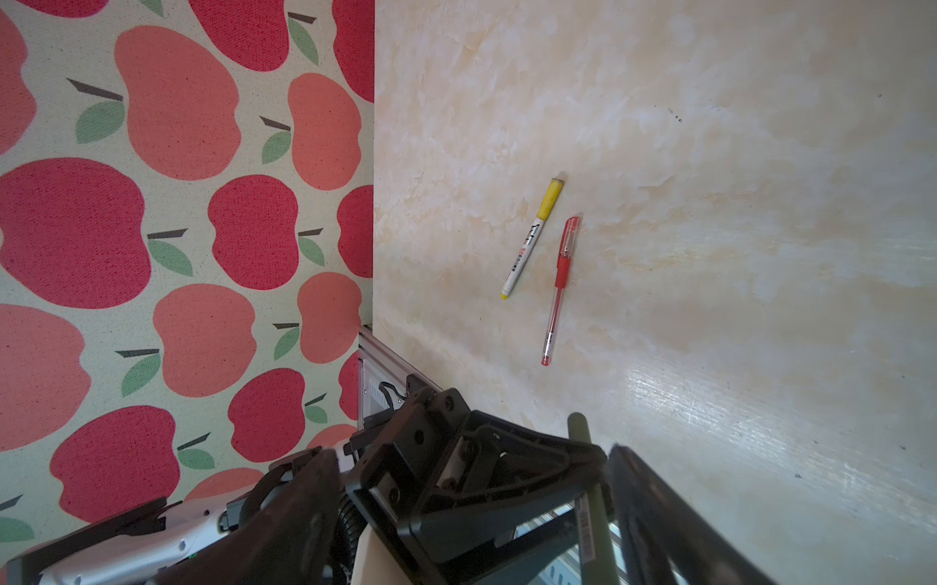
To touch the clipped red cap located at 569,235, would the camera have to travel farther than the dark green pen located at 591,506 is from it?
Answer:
Yes
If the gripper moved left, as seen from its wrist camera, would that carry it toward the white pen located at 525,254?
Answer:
No
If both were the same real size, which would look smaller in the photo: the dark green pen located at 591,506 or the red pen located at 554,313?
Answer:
The red pen
